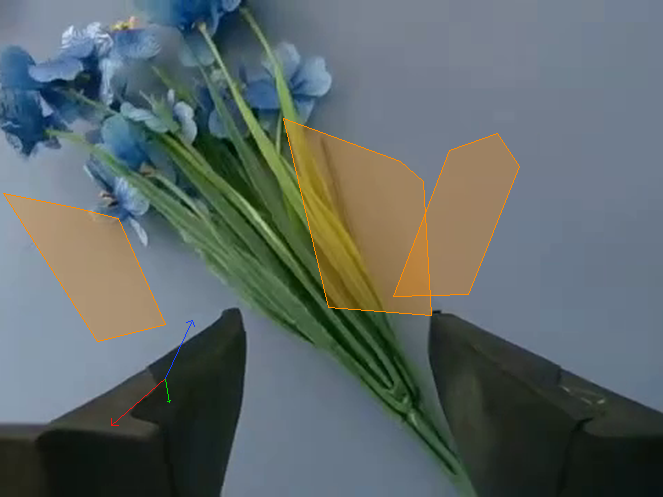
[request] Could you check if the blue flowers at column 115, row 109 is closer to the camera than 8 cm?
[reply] no
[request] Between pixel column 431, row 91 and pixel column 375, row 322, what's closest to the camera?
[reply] Pixel column 375, row 322.
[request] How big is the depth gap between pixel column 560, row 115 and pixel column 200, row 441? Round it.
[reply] Pixel column 560, row 115 sits 10 cm further back.
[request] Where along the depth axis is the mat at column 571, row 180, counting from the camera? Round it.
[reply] 17 cm.
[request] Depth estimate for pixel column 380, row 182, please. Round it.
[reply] 17 cm, roughly.
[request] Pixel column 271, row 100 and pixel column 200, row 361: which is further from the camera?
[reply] Pixel column 271, row 100, by depth.
